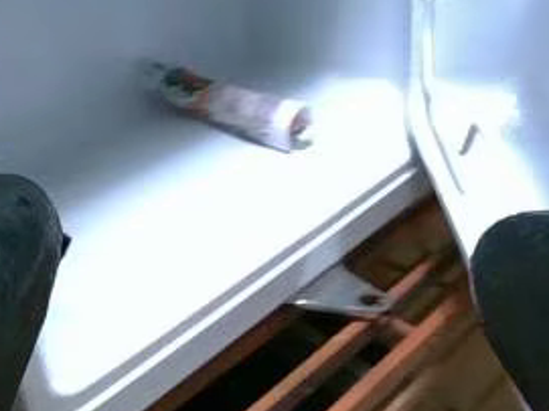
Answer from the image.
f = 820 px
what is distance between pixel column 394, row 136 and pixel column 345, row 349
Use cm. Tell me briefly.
About 12.5 centimetres.
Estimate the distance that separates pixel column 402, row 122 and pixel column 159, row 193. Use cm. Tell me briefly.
Looks like 14.7 centimetres.
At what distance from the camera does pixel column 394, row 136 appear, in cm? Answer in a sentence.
I'd estimate 47.2 centimetres.
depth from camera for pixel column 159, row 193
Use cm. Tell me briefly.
48.1 centimetres.
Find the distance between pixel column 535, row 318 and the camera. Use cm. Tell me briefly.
9.4 centimetres or so.
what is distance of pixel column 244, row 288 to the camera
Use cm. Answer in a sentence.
Pixel column 244, row 288 sits about 40.1 centimetres away.
